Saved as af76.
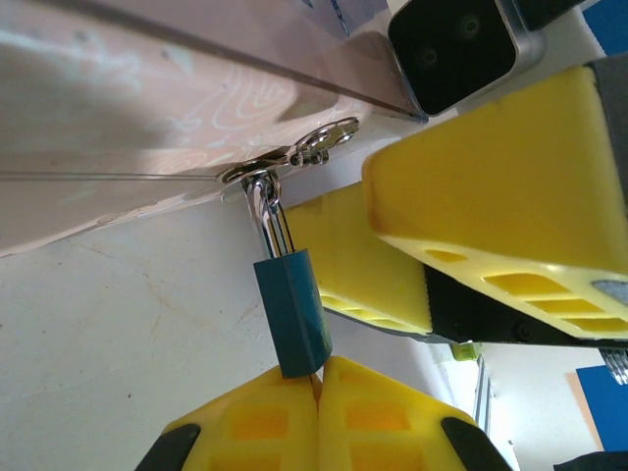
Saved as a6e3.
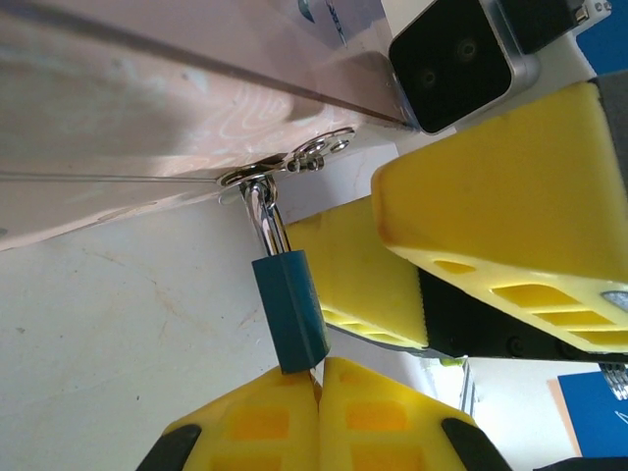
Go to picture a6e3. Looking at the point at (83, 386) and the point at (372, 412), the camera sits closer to the point at (372, 412).
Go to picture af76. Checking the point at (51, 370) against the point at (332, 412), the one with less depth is the point at (332, 412).
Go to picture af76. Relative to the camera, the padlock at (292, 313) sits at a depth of 8 cm.
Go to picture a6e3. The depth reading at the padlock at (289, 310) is 8 cm.
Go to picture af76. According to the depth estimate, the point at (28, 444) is 8 cm from the camera.
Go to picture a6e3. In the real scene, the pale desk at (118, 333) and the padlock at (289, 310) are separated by 6 cm, point to point.
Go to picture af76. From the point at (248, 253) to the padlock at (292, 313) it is 10 cm.
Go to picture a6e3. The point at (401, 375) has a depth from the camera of 33 cm.
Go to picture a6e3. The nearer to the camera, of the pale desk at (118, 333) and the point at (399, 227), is the point at (399, 227).
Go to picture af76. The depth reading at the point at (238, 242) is 17 cm.
